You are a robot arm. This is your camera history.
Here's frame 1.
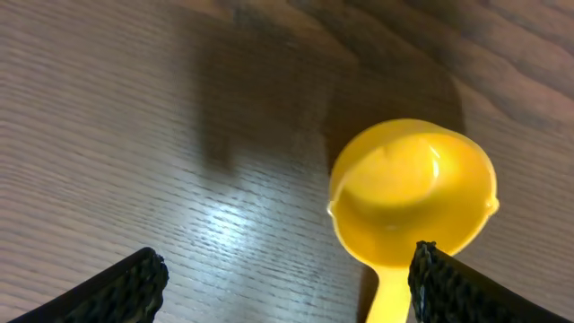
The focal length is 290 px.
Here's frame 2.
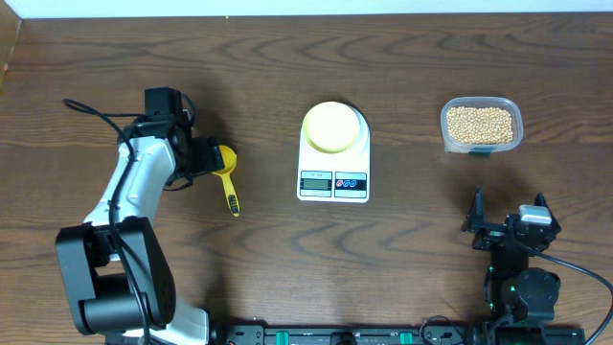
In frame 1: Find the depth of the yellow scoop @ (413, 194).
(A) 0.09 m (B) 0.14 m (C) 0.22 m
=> (B) 0.14 m
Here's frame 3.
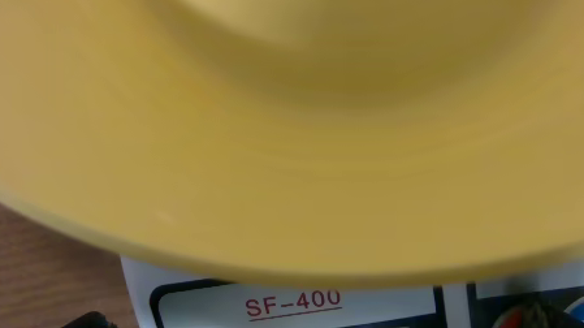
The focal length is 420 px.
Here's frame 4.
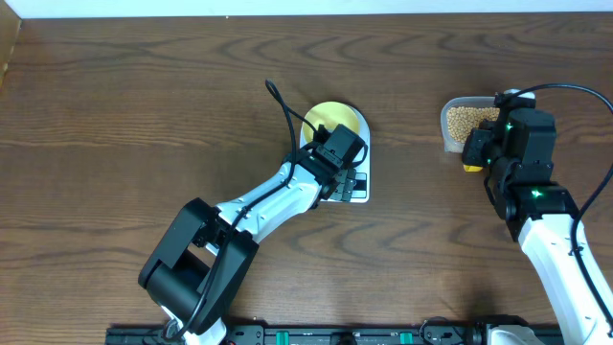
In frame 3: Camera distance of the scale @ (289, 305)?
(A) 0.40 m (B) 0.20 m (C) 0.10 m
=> (C) 0.10 m
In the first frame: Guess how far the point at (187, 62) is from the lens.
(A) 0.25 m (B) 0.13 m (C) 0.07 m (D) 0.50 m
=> (B) 0.13 m
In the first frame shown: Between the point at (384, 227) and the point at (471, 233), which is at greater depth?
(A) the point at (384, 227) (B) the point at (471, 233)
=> (A) the point at (384, 227)
